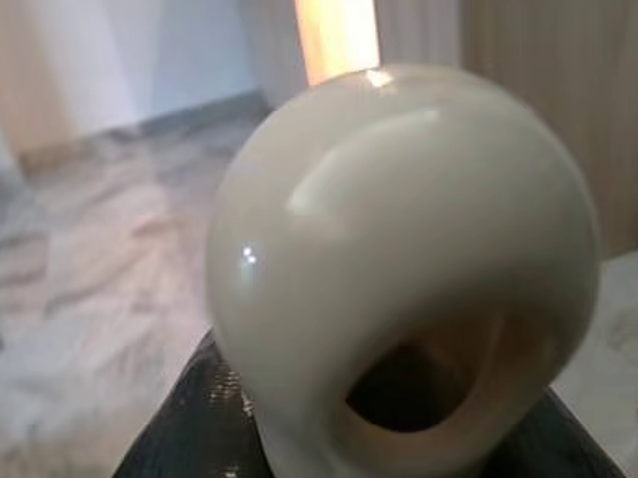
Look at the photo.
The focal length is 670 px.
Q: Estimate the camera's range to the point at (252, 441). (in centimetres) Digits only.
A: 6.2
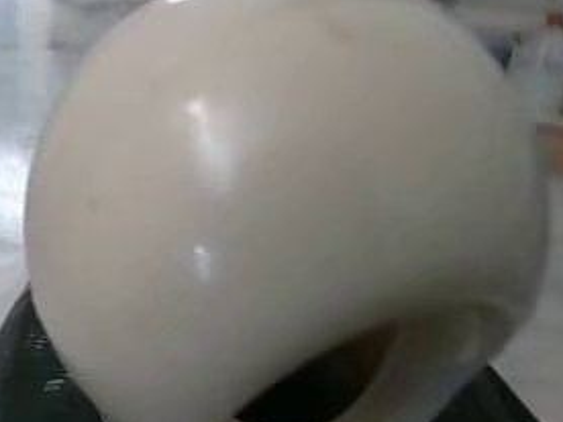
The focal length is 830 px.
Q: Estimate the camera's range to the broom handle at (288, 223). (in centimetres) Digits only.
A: 5.5
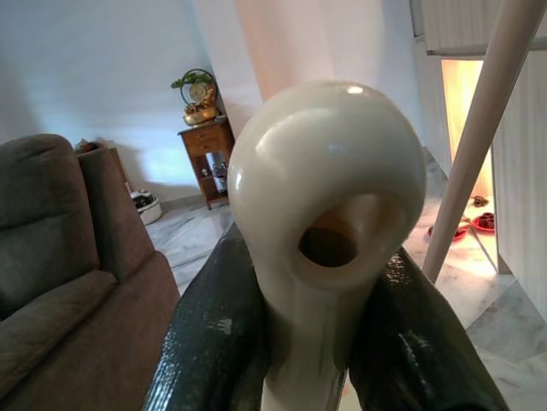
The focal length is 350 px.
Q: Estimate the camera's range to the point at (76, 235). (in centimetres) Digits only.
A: 88.5
